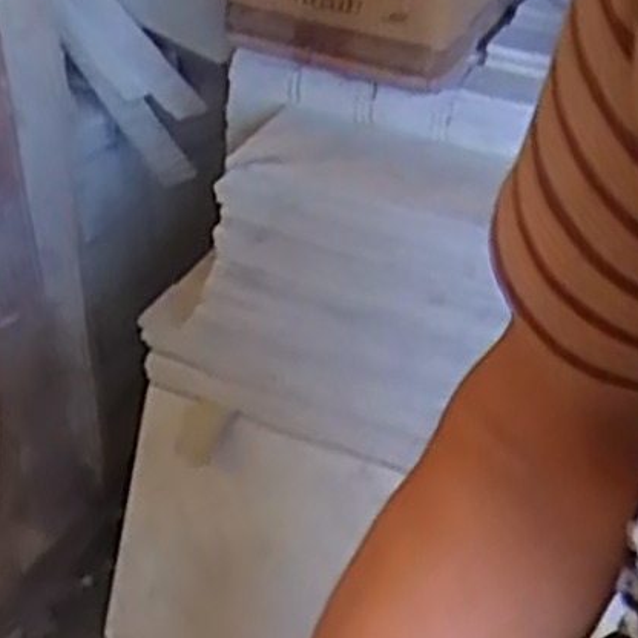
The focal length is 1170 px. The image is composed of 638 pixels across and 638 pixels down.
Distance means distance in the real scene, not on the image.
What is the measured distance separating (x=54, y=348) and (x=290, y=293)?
34.4 centimetres

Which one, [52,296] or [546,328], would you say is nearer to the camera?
[546,328]

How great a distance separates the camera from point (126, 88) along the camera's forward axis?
1314 millimetres

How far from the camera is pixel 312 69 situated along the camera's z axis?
45.47 inches

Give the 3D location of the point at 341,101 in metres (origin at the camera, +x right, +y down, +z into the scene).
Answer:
(0.022, -0.217, 1.154)

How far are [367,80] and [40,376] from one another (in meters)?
0.494

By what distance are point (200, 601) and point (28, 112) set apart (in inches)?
21.05

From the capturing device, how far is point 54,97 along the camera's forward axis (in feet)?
3.777

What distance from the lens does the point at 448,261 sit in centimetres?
107.7

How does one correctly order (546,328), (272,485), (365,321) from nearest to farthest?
(546,328) → (365,321) → (272,485)

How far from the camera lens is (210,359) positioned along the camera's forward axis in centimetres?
114.2

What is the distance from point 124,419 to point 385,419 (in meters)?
0.511

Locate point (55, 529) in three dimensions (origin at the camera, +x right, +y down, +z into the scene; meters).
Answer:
(-0.326, 0.260, 1.465)

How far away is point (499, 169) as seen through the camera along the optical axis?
3.617 ft

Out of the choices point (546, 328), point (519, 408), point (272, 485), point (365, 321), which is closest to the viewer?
point (546, 328)

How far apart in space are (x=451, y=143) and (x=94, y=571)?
2.731 feet

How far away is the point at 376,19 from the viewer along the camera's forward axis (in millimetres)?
1069

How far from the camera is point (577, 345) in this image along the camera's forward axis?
0.355m

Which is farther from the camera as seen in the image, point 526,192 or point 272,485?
point 272,485

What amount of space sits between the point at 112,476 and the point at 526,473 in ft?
4.031

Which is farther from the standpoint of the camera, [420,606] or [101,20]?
[101,20]

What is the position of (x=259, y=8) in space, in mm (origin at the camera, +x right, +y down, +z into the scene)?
(-57, -302, 1114)

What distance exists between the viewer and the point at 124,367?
1522 mm
